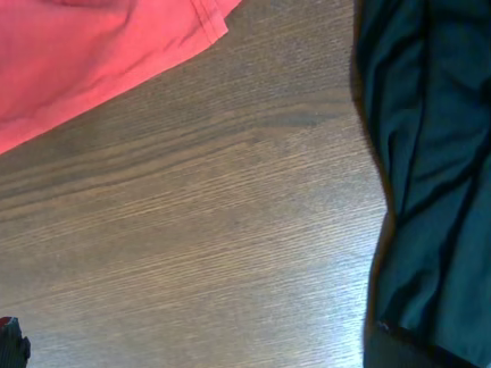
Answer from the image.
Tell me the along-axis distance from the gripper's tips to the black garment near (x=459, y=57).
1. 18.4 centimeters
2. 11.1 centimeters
1. 18.4 centimeters

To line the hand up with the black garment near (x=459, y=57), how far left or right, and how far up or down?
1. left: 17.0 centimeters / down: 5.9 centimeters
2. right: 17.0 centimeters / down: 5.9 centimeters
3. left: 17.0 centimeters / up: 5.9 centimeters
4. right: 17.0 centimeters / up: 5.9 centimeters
4. right: 17.0 centimeters / up: 5.9 centimeters

